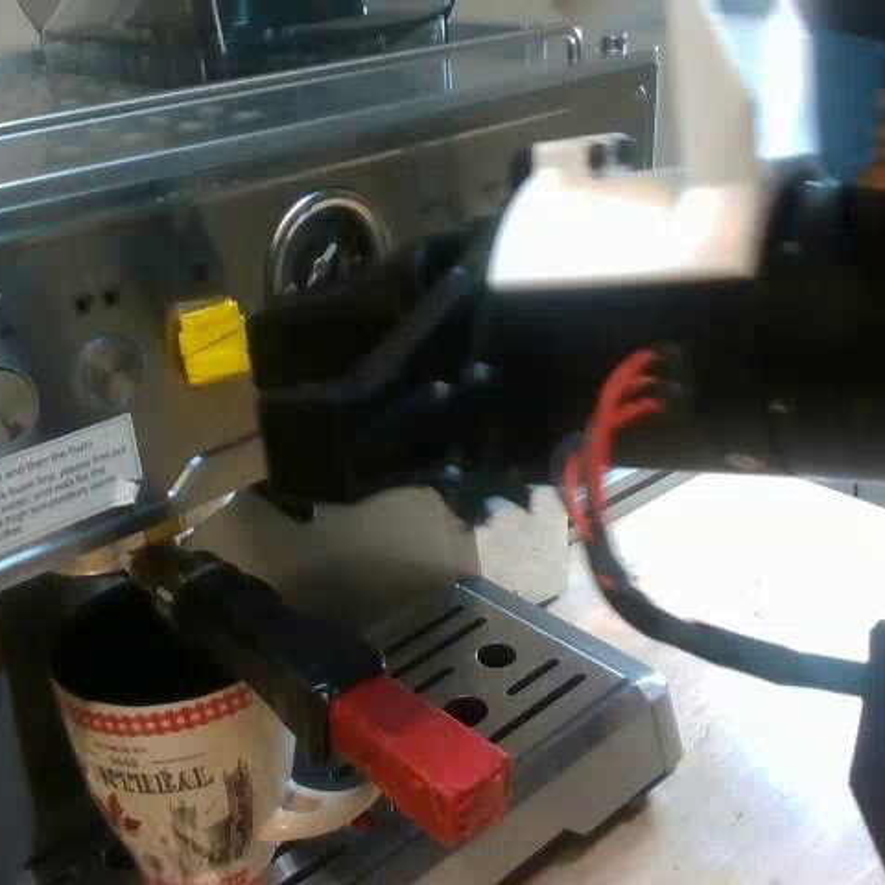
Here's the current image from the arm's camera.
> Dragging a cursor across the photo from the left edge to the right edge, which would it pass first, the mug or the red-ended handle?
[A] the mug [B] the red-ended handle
A
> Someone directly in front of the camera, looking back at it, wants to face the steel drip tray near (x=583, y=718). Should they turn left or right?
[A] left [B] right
A
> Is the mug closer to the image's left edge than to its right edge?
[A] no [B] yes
B
